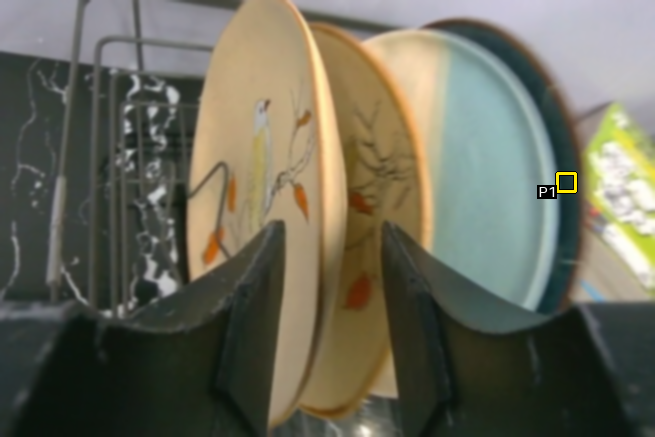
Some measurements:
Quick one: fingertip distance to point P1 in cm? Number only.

10

